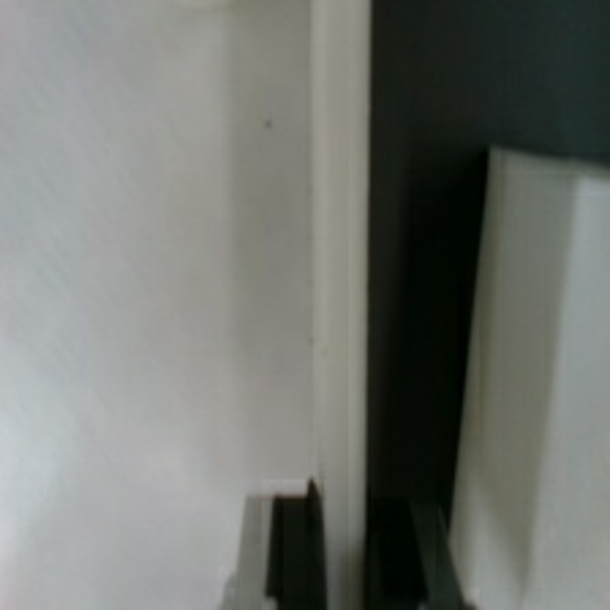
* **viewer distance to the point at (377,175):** 9.2cm
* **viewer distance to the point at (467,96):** 9.0cm
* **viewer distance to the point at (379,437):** 10.1cm
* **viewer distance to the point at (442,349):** 9.9cm
